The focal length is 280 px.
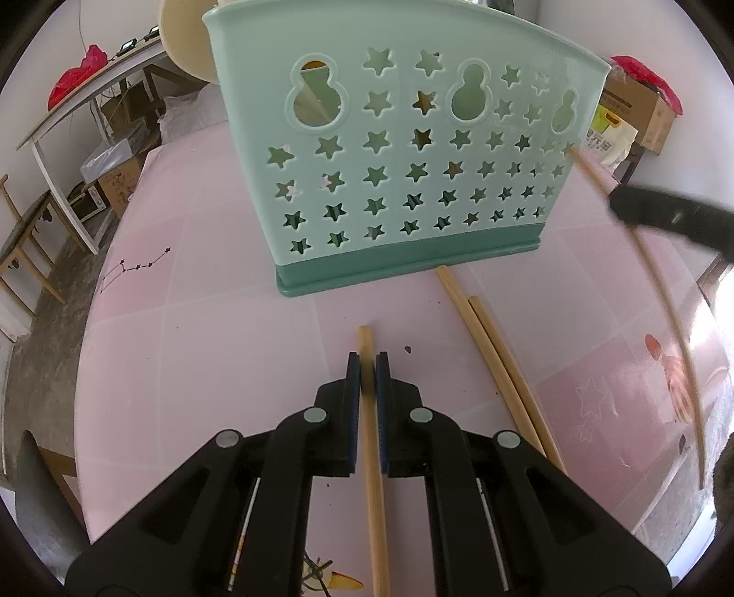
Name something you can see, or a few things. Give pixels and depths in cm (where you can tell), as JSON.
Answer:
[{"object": "white bench", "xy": [92, 110]}, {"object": "mint green utensil basket", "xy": [404, 152], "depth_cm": 10.4}, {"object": "pink table", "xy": [207, 358], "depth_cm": 13.1}, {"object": "wooden chopstick", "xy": [374, 482], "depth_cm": 10.0}]

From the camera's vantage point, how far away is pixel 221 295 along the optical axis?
155 mm

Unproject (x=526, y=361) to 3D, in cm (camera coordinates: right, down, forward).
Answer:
(8.5, 3.7, 13.2)

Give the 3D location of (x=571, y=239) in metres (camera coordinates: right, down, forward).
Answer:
(0.173, -0.045, 0.191)

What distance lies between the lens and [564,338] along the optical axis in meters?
0.139

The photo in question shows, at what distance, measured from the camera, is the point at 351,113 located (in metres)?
0.085

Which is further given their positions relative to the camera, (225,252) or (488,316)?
(225,252)

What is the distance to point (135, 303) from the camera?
150mm

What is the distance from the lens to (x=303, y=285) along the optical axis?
0.153 m

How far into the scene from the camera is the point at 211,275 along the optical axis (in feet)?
0.538

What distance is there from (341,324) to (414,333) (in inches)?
1.50

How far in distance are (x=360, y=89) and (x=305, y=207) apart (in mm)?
55

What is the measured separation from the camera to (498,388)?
0.125 meters

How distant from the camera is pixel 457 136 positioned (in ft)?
0.333

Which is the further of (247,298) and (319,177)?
(247,298)

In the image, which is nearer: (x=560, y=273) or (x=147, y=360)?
(x=147, y=360)

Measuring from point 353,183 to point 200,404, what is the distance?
5.11 inches

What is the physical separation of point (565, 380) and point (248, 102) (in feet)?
0.635
